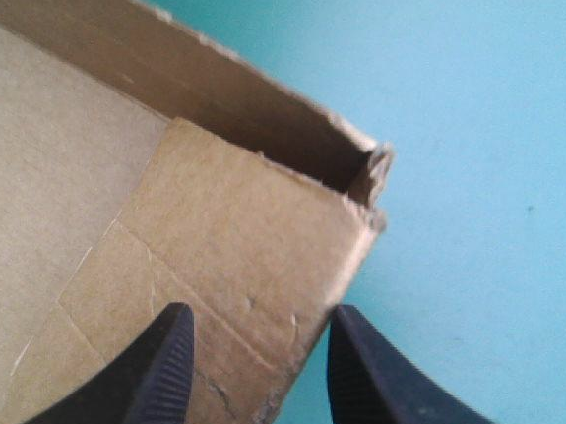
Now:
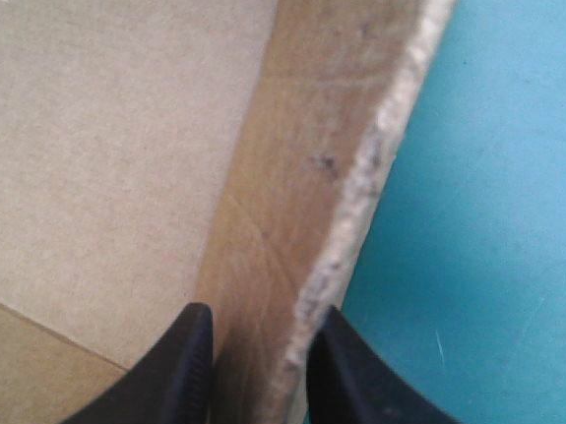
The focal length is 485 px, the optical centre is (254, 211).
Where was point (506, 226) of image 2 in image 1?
hidden
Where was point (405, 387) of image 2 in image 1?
on the gripper
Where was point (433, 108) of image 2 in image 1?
hidden
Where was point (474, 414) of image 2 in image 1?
out of view
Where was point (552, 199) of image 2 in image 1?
hidden
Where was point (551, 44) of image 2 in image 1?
[385, 250]
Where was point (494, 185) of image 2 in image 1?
hidden
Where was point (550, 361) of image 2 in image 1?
out of view
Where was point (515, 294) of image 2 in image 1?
out of view
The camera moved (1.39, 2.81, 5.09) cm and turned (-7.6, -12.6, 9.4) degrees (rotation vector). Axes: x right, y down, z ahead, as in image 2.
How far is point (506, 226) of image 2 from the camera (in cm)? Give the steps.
In image 1: hidden, so can't triangulate
Estimated depth ≈ 16.2 cm
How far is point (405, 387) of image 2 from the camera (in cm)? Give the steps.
In image 1: it moves with the camera, so can't triangulate
Estimated depth ≈ 8.3 cm
